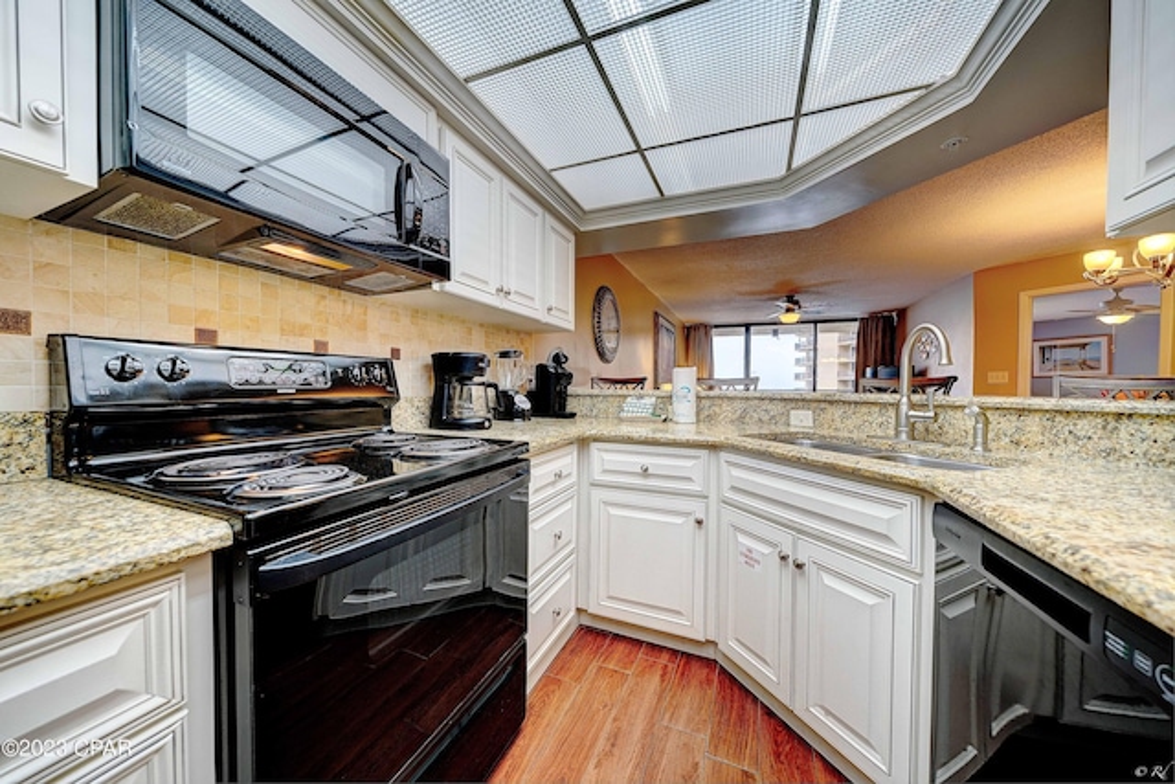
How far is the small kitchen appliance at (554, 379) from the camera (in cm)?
246.1
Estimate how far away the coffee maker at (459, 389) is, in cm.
181.7
